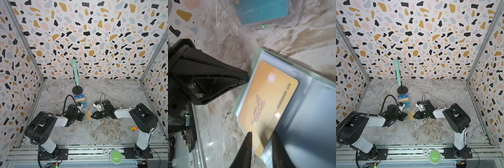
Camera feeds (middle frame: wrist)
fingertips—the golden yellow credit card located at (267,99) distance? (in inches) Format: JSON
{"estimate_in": 1.4}

